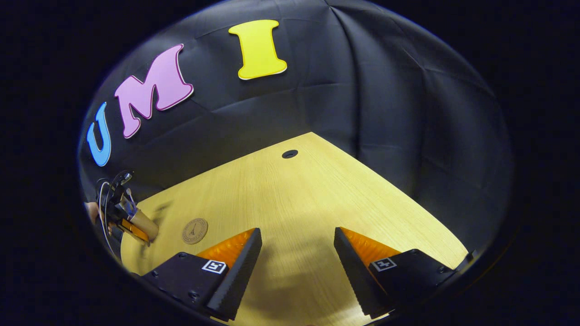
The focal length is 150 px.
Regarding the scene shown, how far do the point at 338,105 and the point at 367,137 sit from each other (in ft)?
0.612

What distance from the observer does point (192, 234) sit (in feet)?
0.801

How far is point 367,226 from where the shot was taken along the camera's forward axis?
0.587ft

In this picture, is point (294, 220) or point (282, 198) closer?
point (294, 220)

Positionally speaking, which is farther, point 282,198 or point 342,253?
point 282,198

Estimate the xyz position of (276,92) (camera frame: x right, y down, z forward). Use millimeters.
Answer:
(-48, -281, 458)

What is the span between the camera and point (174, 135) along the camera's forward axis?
39.8 cm

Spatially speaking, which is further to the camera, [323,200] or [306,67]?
[306,67]

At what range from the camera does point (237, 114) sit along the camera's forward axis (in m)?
0.459

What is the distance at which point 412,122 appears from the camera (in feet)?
1.324

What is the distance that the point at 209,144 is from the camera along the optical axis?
1.582ft

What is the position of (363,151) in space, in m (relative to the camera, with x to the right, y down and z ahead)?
(0.308, -0.055, 0.555)

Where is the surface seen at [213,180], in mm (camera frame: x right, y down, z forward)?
(-261, 66, 451)

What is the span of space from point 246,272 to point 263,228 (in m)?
0.162

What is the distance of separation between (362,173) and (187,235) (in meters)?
0.438

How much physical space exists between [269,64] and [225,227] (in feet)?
1.819

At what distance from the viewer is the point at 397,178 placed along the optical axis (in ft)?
1.730

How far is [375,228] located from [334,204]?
0.295 feet

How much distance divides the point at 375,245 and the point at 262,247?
17.7 centimetres

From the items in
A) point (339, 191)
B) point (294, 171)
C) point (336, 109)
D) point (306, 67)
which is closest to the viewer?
point (339, 191)

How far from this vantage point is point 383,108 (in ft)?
1.429

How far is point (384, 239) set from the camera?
0.148 meters

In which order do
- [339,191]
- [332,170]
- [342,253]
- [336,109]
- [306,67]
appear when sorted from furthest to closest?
[336,109] > [306,67] > [332,170] > [339,191] > [342,253]
